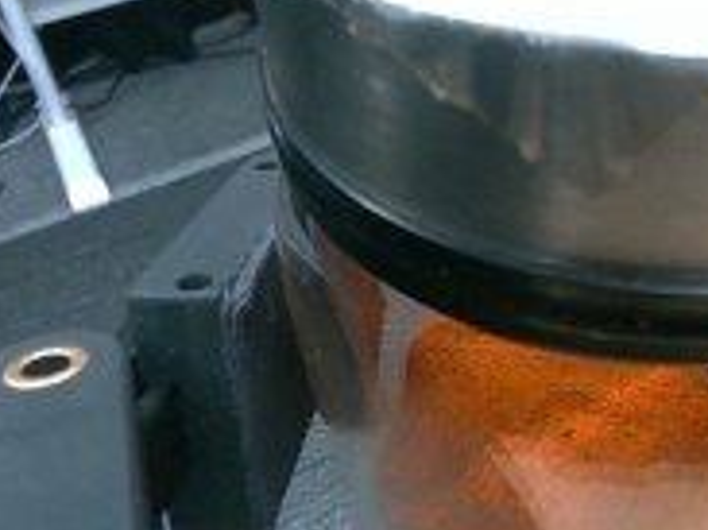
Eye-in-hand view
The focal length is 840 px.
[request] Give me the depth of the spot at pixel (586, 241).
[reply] 2.3 in.
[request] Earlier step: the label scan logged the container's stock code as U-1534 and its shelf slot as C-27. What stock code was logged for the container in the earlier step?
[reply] U-1534
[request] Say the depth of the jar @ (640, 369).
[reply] 2.5 in.
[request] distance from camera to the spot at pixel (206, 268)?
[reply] 3.3 in.
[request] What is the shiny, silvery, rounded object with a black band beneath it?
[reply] It is the metal lid of a jar.
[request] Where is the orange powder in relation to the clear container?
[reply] The orange powder is inside the clear container.
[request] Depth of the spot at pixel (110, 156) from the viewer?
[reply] 69.3 in.
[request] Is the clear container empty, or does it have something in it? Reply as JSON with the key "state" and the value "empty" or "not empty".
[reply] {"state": "not empty"}
